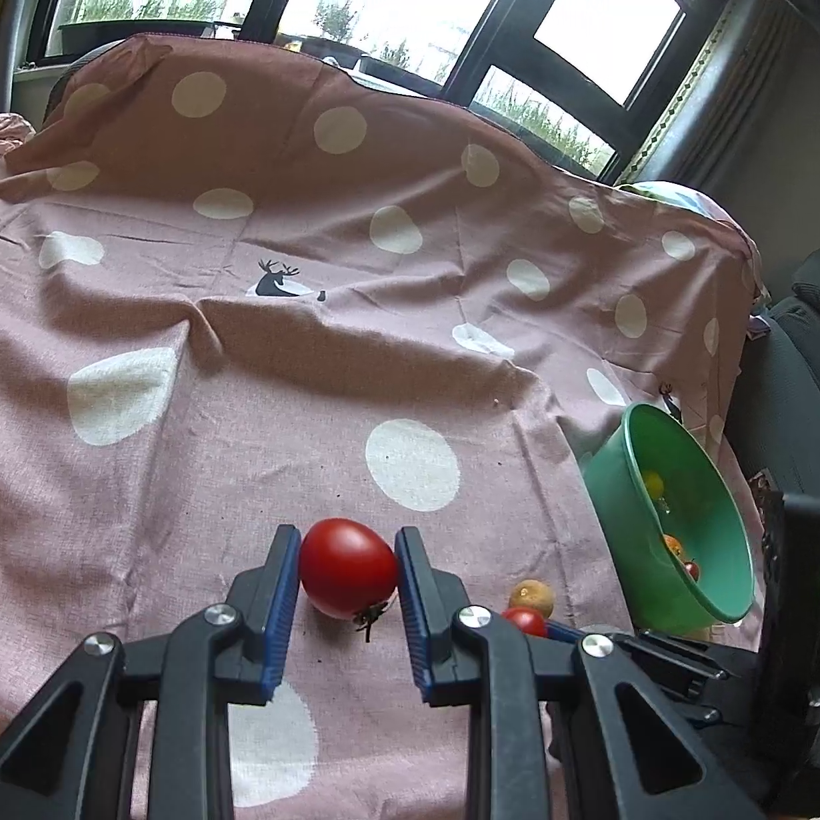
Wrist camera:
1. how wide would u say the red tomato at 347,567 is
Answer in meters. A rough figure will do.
~0.03 m
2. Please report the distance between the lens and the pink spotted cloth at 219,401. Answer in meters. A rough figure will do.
~0.24 m
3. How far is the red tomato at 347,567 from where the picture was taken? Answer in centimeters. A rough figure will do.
~11 cm
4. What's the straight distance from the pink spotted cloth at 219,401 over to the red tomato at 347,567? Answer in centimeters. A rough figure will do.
~17 cm
